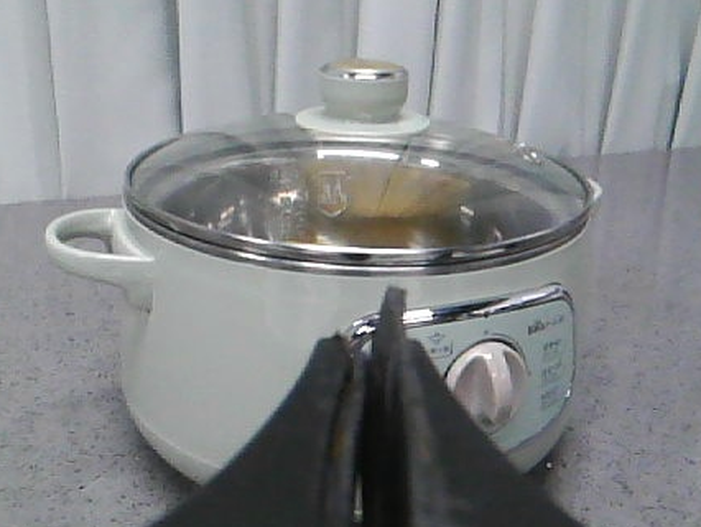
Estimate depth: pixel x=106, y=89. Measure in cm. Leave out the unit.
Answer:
79.0
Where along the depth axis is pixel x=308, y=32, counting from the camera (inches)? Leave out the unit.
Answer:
33.3
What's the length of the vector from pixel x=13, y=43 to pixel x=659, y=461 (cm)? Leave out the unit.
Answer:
64.3
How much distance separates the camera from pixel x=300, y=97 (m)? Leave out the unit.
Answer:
0.869
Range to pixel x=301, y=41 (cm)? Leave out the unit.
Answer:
84.7
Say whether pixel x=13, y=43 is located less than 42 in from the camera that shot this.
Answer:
yes
